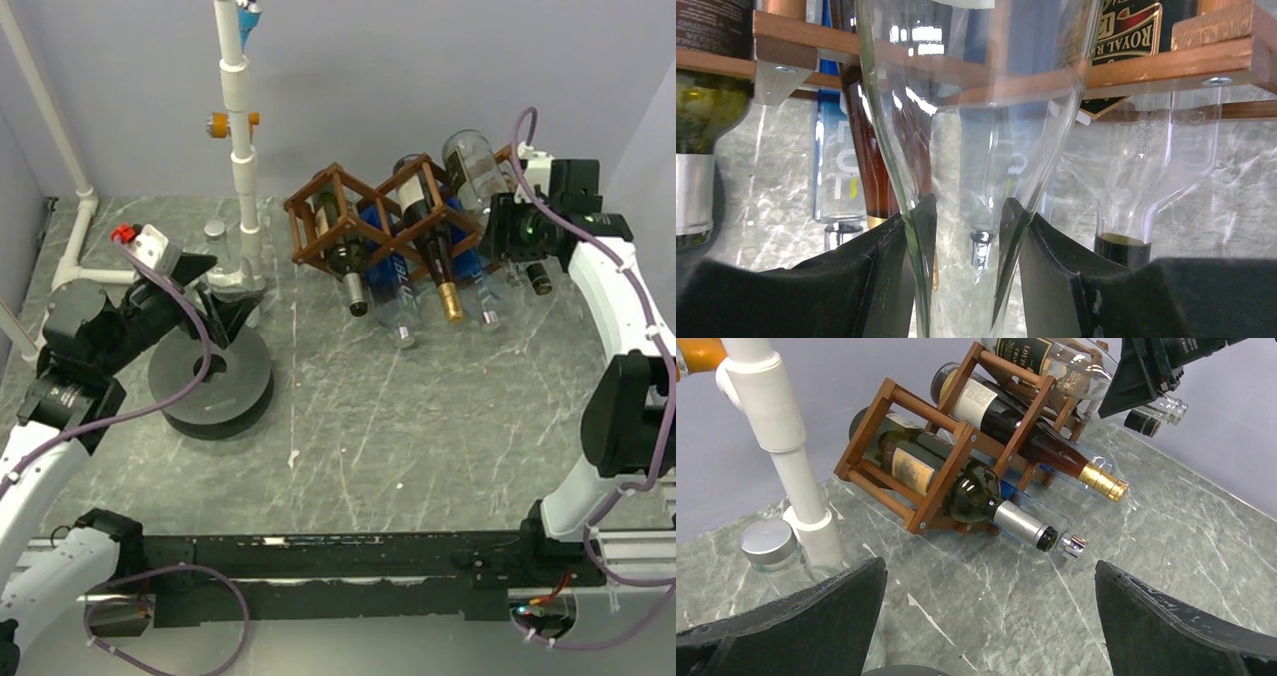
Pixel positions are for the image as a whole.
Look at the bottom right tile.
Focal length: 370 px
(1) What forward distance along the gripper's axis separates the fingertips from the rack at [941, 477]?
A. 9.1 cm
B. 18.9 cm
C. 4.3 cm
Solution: B.
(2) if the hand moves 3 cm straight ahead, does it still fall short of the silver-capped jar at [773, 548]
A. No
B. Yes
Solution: B.
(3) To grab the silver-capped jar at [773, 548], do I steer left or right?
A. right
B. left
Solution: B.
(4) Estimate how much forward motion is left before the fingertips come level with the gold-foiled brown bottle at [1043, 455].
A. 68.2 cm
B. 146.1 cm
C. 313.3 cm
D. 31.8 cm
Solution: D.
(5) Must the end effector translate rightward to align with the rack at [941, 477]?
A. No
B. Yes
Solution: A.
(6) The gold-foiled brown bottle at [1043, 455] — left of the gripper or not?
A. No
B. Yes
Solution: A.
